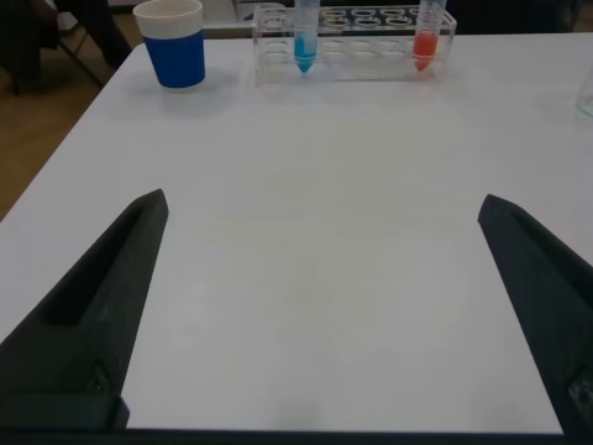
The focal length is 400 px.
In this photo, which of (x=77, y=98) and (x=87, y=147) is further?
(x=77, y=98)

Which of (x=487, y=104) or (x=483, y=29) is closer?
(x=487, y=104)

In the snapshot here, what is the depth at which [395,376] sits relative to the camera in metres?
0.235

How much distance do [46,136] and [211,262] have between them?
1.855 meters

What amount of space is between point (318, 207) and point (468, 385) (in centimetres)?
17.3

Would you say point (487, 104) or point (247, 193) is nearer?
point (247, 193)

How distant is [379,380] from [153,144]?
0.317 meters

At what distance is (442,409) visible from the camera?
0.724ft

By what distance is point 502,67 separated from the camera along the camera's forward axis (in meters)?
0.542

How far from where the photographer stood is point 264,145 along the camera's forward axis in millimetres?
408

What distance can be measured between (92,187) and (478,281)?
333 millimetres

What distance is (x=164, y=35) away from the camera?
43.3 cm

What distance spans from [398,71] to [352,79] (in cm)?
5.9

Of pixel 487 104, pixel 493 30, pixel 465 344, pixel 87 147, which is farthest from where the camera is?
pixel 493 30

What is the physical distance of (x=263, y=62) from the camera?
511 mm

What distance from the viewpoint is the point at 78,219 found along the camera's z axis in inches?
13.00

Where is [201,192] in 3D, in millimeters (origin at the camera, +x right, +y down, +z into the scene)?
(-84, -27, 354)

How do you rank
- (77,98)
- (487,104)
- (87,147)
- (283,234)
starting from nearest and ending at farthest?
1. (283,234)
2. (87,147)
3. (487,104)
4. (77,98)

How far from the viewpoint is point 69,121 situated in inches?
72.82

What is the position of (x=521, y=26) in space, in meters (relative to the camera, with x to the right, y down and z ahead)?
(0.538, -0.468, 0.954)

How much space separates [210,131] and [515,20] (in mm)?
887

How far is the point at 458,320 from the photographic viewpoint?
0.261 metres

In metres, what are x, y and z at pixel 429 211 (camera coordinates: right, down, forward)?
(0.111, -0.009, 0.336)
